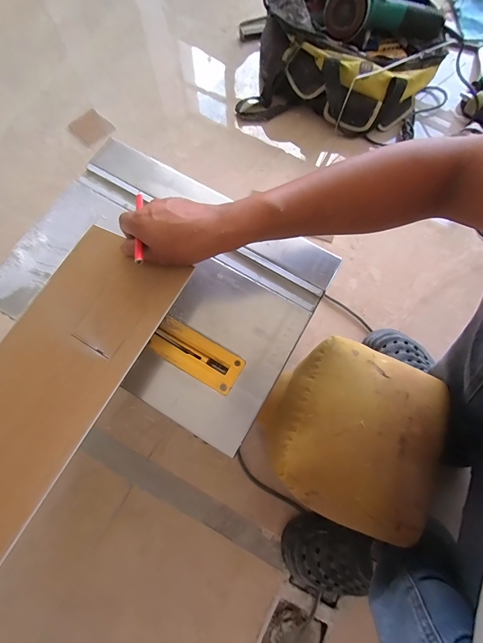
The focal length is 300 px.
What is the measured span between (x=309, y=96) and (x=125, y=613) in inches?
46.74

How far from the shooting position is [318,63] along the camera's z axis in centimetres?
71.6

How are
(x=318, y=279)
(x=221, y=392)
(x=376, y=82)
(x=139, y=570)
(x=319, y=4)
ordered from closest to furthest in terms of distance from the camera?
(x=221, y=392)
(x=318, y=279)
(x=139, y=570)
(x=376, y=82)
(x=319, y=4)

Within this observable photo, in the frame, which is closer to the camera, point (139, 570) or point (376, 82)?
point (139, 570)

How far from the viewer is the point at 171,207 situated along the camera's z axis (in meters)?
0.323

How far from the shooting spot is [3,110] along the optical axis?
81.0 cm

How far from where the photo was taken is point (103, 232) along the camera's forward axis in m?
0.402

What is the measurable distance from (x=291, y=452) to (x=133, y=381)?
0.229 m

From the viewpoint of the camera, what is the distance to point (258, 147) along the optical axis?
2.471 ft

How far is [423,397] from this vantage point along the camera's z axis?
1.315ft

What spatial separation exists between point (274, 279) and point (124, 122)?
703 mm

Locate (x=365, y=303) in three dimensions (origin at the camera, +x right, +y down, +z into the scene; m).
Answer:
(0.286, -0.042, 0.685)

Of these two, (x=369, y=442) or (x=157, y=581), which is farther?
(x=157, y=581)

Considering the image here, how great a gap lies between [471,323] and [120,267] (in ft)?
1.396

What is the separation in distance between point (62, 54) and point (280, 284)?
3.328 ft

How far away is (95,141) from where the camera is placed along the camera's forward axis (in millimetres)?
777

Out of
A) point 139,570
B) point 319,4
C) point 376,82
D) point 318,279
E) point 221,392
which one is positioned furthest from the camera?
point 319,4

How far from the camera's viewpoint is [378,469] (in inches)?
14.51

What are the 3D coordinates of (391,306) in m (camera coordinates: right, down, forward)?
(0.344, -0.035, 0.683)

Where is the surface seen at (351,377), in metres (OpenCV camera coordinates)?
(0.152, 0.079, 0.414)

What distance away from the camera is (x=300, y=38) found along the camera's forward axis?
0.694 m

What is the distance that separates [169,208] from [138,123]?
648 millimetres

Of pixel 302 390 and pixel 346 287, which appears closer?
pixel 302 390
